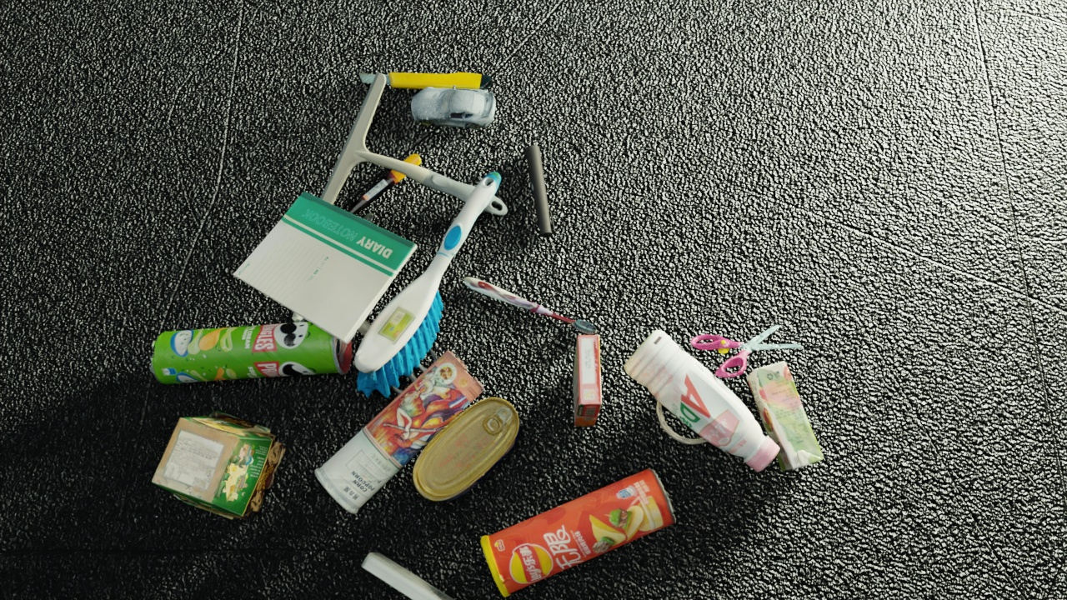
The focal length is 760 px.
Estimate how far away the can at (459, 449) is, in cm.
92.3
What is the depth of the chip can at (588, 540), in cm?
87.8
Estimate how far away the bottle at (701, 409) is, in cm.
90.1
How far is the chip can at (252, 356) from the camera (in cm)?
96.6
